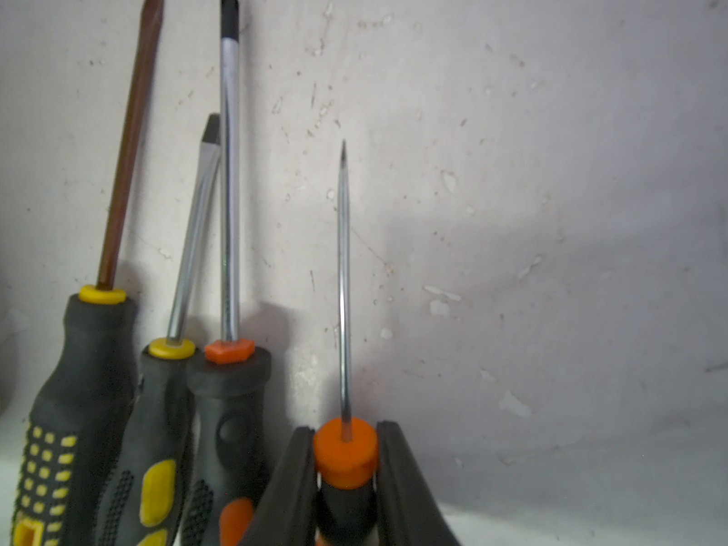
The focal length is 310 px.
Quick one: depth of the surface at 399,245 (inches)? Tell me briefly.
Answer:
The depth of the surface at 399,245 is 3.8 inches.
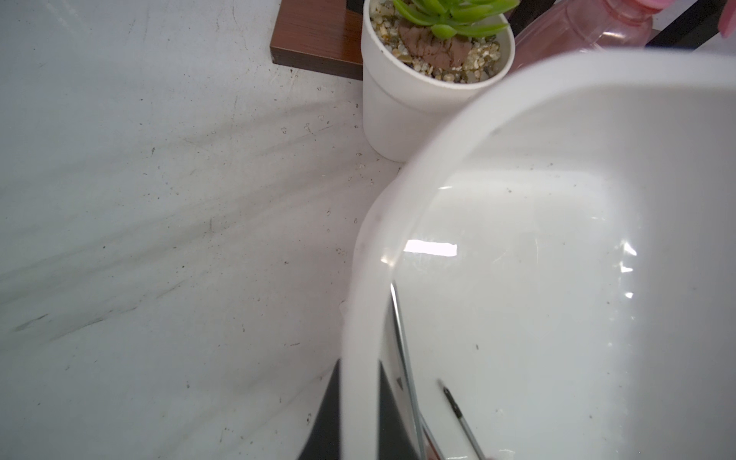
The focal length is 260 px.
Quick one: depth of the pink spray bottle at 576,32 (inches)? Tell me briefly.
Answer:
The depth of the pink spray bottle at 576,32 is 5.7 inches.
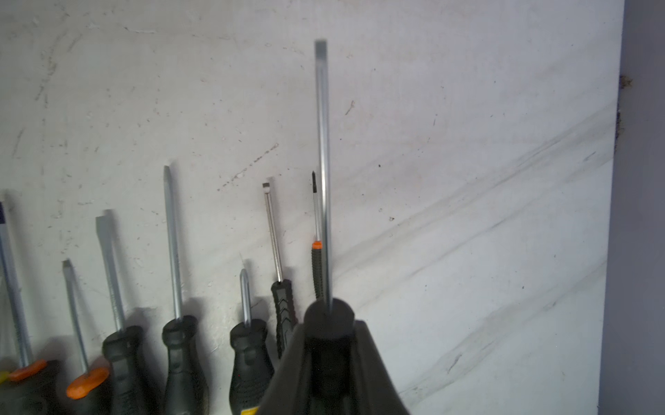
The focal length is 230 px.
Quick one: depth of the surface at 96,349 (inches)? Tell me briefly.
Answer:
The depth of the surface at 96,349 is 6.4 inches.
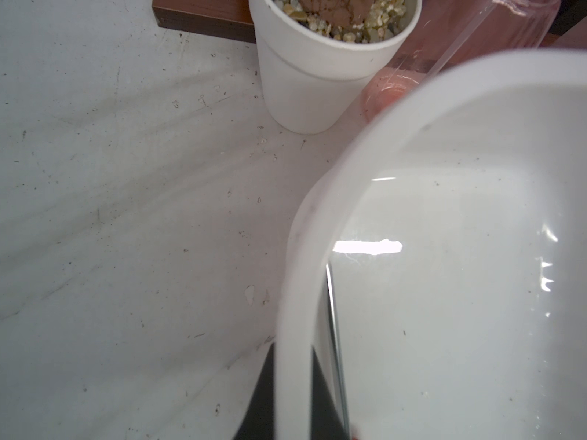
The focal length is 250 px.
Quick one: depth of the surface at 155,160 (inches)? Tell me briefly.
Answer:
The depth of the surface at 155,160 is 7.0 inches.
